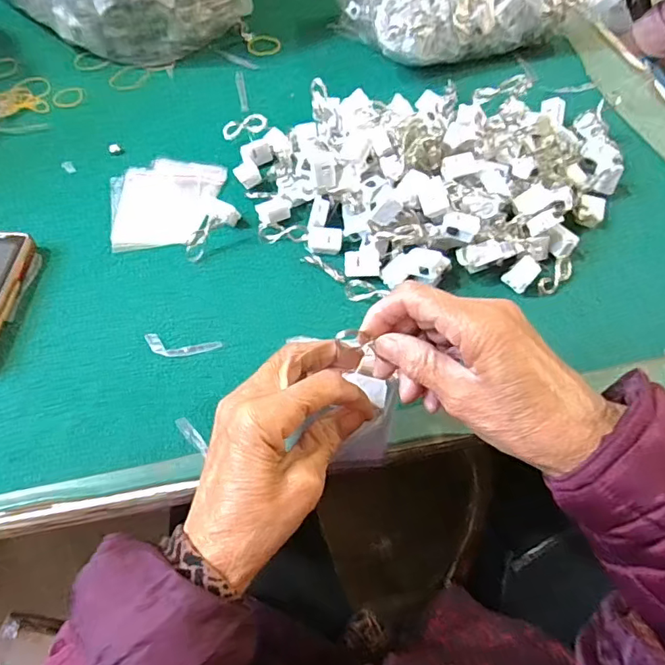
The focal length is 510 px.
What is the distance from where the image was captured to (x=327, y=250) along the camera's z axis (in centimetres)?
42.7

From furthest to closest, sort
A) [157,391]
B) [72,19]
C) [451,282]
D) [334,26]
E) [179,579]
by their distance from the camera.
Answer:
1. [334,26]
2. [72,19]
3. [451,282]
4. [157,391]
5. [179,579]

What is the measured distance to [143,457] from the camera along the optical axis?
0.330 m

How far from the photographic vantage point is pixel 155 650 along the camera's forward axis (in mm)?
214

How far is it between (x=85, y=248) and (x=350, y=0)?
0.413m

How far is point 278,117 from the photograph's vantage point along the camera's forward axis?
0.533 meters

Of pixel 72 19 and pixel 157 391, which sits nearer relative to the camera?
pixel 157 391

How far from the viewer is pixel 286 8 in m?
0.645

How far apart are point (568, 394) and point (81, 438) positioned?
11.71 inches

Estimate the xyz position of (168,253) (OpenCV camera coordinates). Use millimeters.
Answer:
(-139, -64, 422)

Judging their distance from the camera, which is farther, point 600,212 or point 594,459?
point 600,212

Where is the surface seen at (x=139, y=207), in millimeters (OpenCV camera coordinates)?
(-174, -109, 450)

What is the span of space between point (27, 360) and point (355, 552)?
628mm

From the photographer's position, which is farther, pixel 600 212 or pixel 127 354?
pixel 600 212

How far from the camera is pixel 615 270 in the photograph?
0.439 metres

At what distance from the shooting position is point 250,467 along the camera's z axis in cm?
23.7

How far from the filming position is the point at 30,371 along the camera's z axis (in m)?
0.358

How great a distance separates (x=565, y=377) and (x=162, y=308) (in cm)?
28.6

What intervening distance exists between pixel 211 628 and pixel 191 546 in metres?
0.038

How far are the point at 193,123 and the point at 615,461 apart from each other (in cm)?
47.2

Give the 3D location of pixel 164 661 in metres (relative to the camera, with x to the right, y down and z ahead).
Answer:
(-0.075, 0.148, 0.215)

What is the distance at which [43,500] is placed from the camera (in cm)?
30.9

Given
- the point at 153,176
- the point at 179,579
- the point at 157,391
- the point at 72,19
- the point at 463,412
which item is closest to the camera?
the point at 179,579
